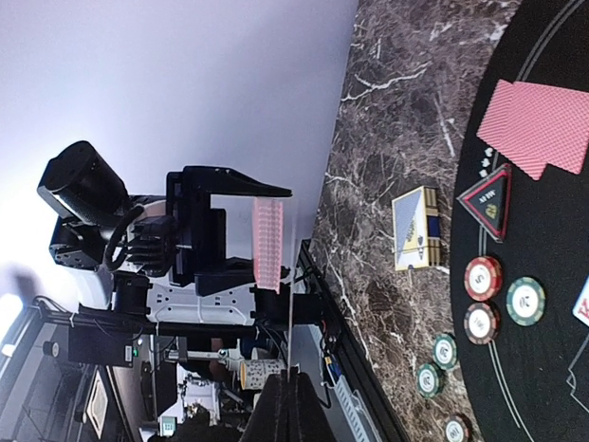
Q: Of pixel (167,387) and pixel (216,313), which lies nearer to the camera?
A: Pixel (216,313)
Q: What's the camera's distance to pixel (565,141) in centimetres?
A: Around 18.5 centimeters
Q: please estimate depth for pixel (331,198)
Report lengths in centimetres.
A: Around 65.1 centimeters
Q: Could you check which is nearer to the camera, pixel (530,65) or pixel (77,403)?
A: Pixel (530,65)
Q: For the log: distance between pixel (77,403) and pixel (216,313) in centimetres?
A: Around 500.0 centimeters
